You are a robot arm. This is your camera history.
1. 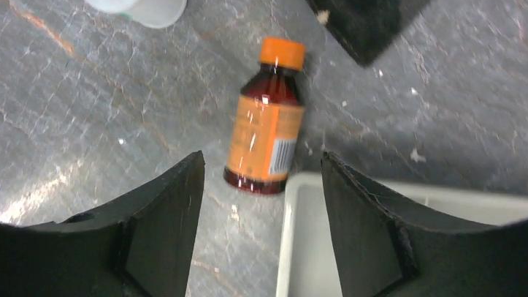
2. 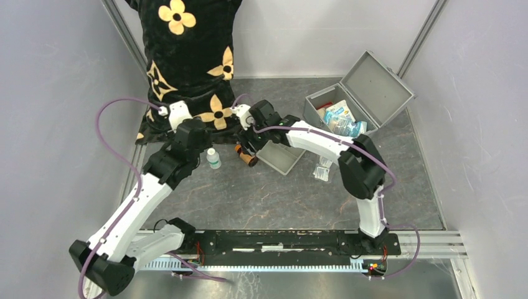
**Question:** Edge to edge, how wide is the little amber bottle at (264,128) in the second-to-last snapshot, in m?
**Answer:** The real-world width of the little amber bottle at (264,128) in the second-to-last snapshot is close to 0.043 m.

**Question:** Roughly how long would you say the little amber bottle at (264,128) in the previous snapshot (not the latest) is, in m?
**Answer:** At full length, the little amber bottle at (264,128) in the previous snapshot (not the latest) measures close to 0.098 m.

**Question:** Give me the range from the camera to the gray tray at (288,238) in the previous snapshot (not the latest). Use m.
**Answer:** Measured from the camera, the gray tray at (288,238) in the previous snapshot (not the latest) is 0.209 m away.

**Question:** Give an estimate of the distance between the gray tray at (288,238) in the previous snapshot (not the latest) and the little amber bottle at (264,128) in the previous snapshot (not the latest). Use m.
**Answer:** From the gray tray at (288,238) in the previous snapshot (not the latest) to the little amber bottle at (264,128) in the previous snapshot (not the latest) it is 0.076 m.

